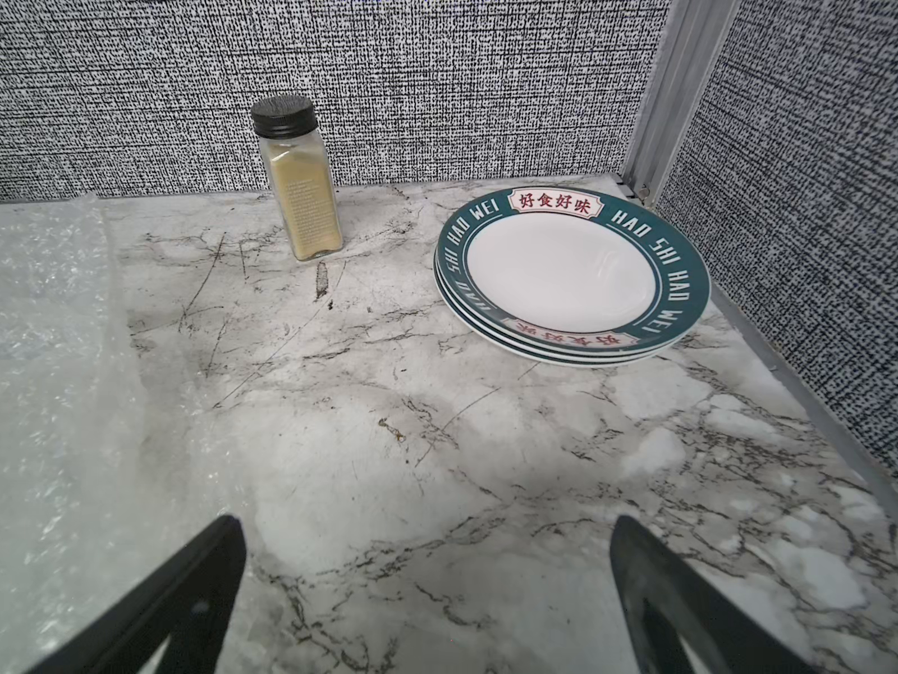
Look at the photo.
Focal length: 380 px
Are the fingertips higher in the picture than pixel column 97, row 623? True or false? True.
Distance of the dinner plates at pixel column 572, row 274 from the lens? Somewhere near 29.6 cm.
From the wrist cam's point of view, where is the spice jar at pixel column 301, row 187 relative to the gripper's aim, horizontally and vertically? Move the gripper 9.5 cm to the left and 4.9 cm up.
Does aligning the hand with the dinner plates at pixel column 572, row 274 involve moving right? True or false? True.
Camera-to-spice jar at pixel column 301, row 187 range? I'd estimate 27.8 cm.
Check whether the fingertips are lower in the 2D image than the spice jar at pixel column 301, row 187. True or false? True.
